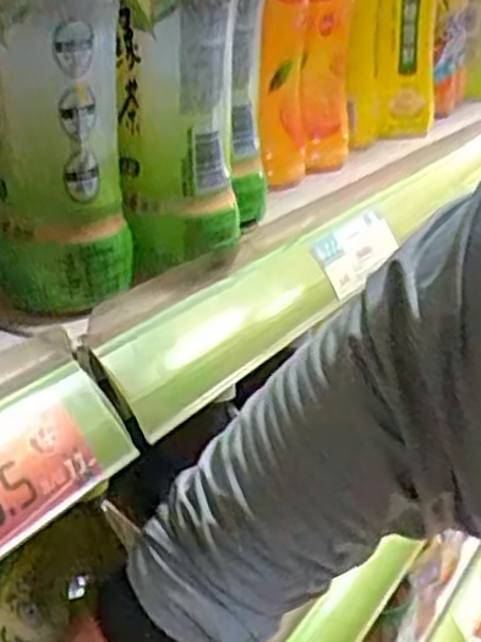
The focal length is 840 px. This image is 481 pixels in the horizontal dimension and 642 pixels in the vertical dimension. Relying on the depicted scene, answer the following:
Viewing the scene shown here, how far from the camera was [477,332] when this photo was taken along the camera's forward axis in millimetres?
314

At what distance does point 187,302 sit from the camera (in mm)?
412

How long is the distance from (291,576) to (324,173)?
0.367 m

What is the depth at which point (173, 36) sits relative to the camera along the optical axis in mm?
389

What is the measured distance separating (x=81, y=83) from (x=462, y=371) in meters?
0.196

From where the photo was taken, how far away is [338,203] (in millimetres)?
550

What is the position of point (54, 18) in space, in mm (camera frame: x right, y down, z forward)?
(-76, -124, 340)

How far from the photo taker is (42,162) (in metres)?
0.363

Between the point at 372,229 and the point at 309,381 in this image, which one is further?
the point at 372,229

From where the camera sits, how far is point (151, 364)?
0.375 metres

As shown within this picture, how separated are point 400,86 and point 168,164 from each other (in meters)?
0.423

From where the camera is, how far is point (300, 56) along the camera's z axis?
597 mm

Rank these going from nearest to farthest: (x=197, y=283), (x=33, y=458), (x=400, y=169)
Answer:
(x=33, y=458) < (x=197, y=283) < (x=400, y=169)

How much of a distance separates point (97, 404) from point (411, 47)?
0.562m

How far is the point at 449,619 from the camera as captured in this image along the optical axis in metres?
1.059

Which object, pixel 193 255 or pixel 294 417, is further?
pixel 193 255

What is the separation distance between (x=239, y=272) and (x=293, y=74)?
0.699 ft

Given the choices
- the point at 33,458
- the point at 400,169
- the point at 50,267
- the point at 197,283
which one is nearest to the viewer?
the point at 33,458

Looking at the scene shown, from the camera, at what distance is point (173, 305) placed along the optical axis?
0.405 metres

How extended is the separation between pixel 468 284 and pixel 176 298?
0.488 feet

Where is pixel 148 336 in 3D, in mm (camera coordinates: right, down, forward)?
(-42, 7, 382)

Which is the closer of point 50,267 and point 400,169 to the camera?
point 50,267

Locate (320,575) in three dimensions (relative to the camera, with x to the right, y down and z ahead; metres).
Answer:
(0.035, 0.111, 0.373)
